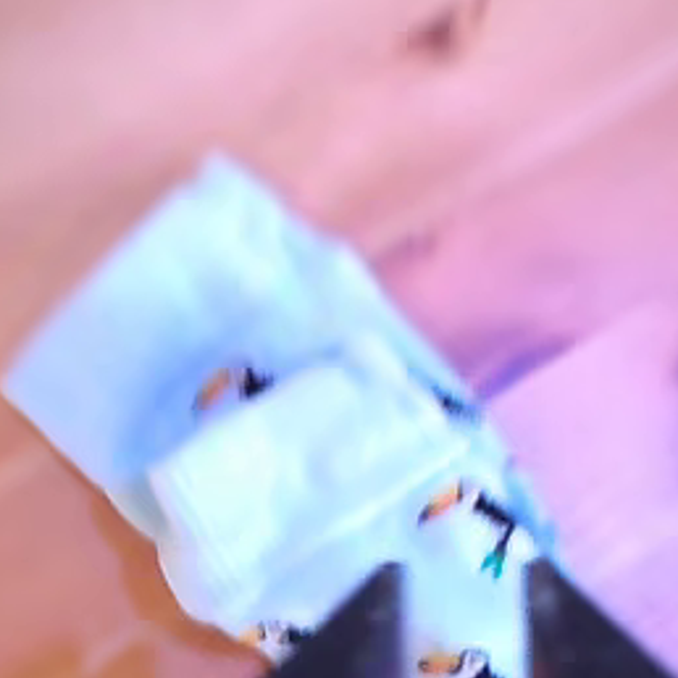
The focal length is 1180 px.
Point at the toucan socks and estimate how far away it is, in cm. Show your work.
Pixel: (329, 537)
Opposite edges: (258, 647), (511, 463)
Apparent size = √((511 − 258)² + (647 − 463)²) = 313 px
Physical size ≈ 7.4 cm
Distance = focal length × physical size ÷ apparent size = 1180 × 7.4 ÷ 313 = 27.9 cm
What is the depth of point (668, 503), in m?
0.299
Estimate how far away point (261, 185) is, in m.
0.302
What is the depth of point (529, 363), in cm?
30.2
